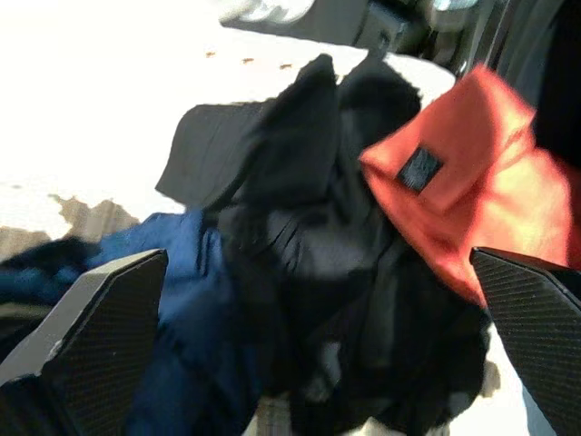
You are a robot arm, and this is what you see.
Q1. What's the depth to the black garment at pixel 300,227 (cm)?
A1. About 19.8 cm.

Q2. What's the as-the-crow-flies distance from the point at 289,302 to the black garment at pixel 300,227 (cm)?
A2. About 4.1 cm.

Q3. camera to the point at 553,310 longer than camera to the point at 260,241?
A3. No.

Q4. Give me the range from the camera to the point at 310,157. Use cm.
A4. About 20.4 cm.

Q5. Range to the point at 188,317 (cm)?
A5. About 17.8 cm.

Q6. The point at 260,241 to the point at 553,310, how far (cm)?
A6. About 14.7 cm.

